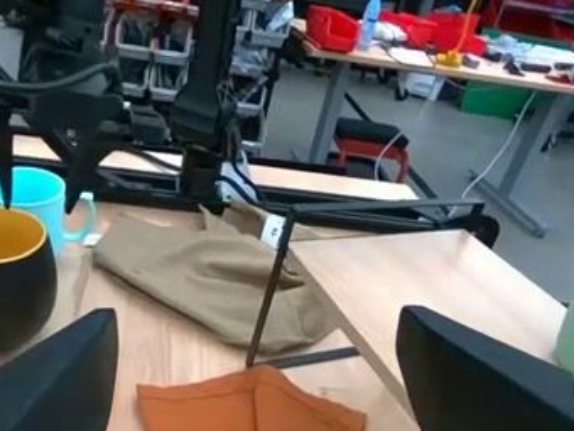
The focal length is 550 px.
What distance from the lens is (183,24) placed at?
2.15 metres

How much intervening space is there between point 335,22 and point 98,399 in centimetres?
232.2

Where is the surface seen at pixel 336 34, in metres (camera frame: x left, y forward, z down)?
(-0.189, 2.264, -0.724)

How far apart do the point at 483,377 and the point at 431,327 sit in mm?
16

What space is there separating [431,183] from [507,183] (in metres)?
0.42

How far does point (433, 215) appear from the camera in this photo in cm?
86.3

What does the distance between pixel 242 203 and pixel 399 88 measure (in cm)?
409.9

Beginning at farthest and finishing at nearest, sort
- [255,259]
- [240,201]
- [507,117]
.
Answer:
1. [507,117]
2. [240,201]
3. [255,259]

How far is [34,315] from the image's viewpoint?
44.2cm

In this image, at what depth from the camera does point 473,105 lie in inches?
182.97

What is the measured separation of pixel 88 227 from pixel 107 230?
24 mm

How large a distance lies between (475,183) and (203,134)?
9.743ft

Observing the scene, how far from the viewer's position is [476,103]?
15.170 ft

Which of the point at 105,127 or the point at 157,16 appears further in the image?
the point at 157,16

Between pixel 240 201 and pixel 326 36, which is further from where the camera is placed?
pixel 326 36

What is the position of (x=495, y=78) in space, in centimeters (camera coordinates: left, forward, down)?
(-86.8, 248.6, -57.8)

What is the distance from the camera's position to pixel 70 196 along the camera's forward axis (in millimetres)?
444

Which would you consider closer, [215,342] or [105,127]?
[105,127]

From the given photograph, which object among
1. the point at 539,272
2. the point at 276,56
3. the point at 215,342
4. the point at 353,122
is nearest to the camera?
the point at 215,342

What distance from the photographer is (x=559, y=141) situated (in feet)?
15.16

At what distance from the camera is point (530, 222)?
3077 mm

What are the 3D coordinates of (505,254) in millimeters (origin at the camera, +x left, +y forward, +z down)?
(-1018, 2757, 188)

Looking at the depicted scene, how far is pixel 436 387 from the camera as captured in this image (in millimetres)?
94
